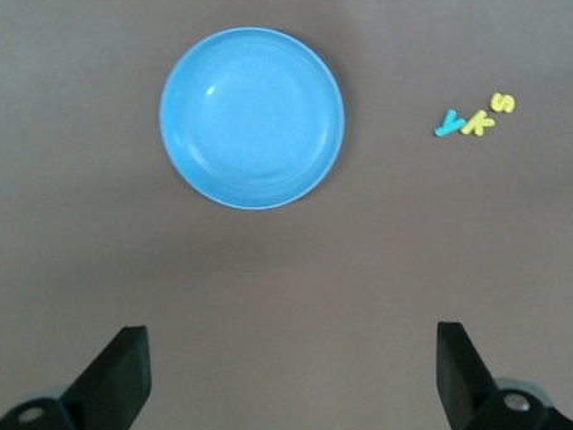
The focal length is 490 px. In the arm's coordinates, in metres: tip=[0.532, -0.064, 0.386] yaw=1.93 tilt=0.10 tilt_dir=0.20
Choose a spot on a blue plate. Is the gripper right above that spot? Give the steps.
Blue plate: at (251, 103)
Where the gripper would land: (322, 142)
Error right in the image ≈ -0.077 m
Error up in the image ≈ 0.044 m
Image right, in the arm's axes = (cos(yaw), sin(yaw)) = (cos(1.93), sin(1.93)) = (-0.352, 0.936)
Image up, in the arm's axes = (-sin(yaw), cos(yaw)) = (-0.936, -0.352)
Move = error right × image right + error up × image up = -0.077 × (-0.352, 0.936) + 0.044 × (-0.936, -0.352) = (-0.014, -0.088) m
New position = tip + move = (0.532, -0.064) + (-0.014, -0.088) = (0.518, -0.152) m
Length of the move = √((-0.014)² + (-0.088)²) = 0.089 m
Lined up (within 0.02 m)? 0.089 ≥ 0.02, so no
